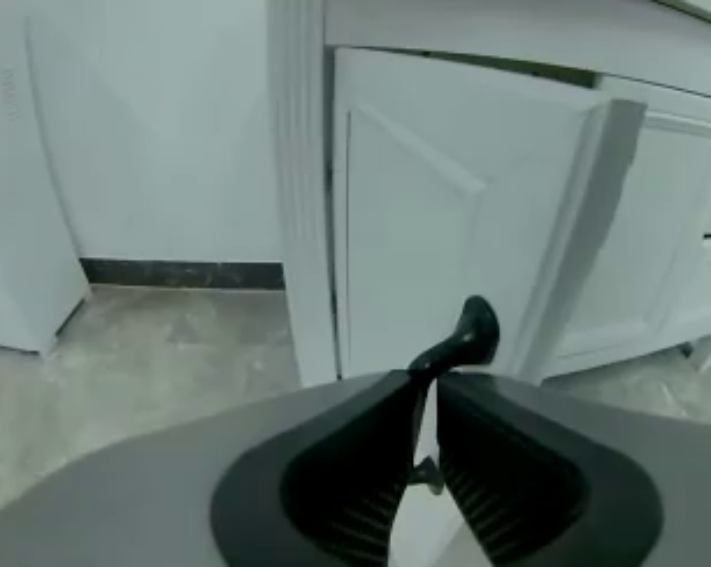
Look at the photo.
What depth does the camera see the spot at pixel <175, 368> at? about 85.8 cm
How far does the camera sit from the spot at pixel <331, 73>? about 27.9 cm
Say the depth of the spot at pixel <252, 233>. about 94.1 cm
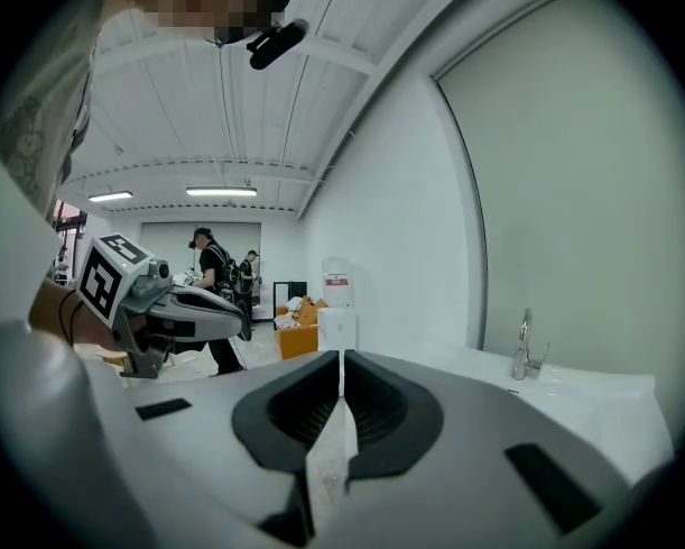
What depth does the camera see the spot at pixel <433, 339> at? about 79.8 cm
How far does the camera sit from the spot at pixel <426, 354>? about 82.2 cm
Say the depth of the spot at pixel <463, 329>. about 64.5 cm
